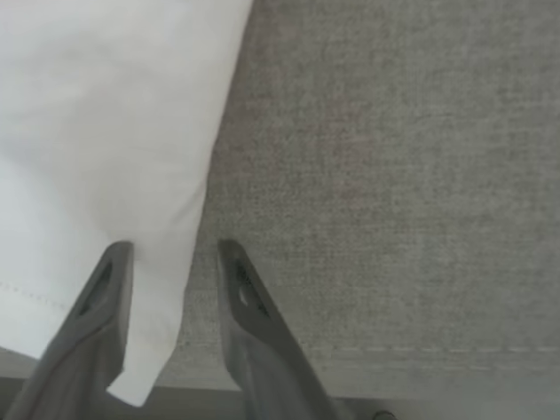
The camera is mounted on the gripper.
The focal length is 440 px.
pixel (162, 194) z-depth (centimeters) = 8.8
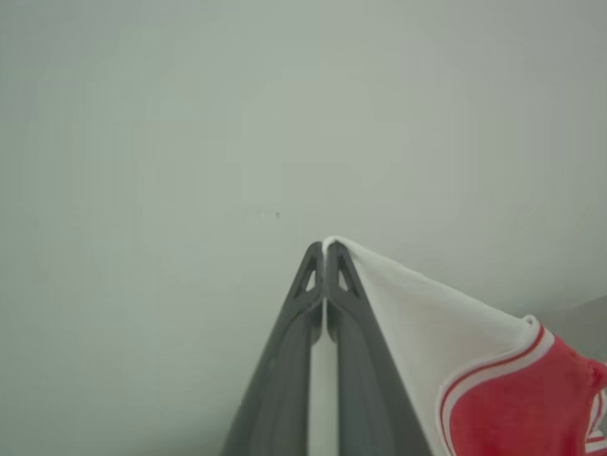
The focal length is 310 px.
pixel (148, 210) z-depth (centimeters) = 38.7
